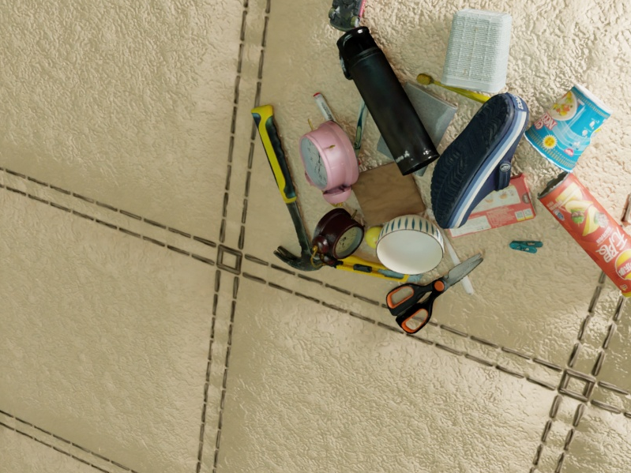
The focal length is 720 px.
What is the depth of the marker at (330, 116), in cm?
125.5
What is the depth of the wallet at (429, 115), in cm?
120.3
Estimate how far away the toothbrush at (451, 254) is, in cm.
127.4
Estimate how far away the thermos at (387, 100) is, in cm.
117.2
